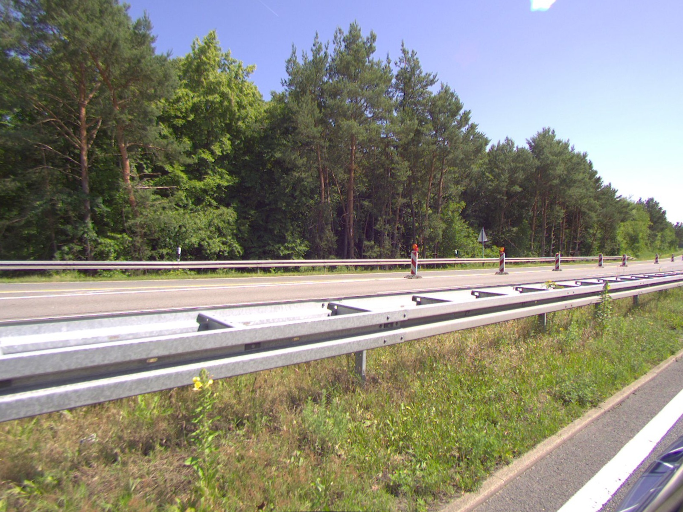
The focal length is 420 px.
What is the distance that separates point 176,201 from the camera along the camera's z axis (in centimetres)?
2536

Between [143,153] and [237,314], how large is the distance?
76.6 feet

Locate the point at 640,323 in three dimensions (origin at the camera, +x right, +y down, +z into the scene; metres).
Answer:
(5.36, 1.16, 7.79)

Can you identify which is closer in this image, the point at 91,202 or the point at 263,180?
the point at 91,202

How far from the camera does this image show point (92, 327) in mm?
5870

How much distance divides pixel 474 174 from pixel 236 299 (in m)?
46.1

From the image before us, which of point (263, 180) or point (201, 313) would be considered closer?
point (201, 313)

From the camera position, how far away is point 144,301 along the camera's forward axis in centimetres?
900

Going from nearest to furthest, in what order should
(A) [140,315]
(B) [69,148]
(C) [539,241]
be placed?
(A) [140,315] < (B) [69,148] < (C) [539,241]

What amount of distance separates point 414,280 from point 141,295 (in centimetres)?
1047

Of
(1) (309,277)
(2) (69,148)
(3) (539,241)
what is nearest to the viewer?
(1) (309,277)

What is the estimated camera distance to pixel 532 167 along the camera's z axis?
46813 mm

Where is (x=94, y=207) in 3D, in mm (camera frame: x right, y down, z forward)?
(-12354, -2361, 20807)

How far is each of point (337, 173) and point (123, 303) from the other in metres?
24.4

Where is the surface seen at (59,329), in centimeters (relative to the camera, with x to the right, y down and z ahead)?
(-388, 98, 571)

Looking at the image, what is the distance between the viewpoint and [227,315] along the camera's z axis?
7.34 meters

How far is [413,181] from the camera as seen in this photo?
36.6 meters

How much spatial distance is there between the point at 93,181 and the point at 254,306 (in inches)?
760

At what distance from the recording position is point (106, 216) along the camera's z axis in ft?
73.0

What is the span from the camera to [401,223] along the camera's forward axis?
4186 centimetres

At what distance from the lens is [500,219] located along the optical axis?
1970 inches

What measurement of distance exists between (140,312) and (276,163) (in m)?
24.3
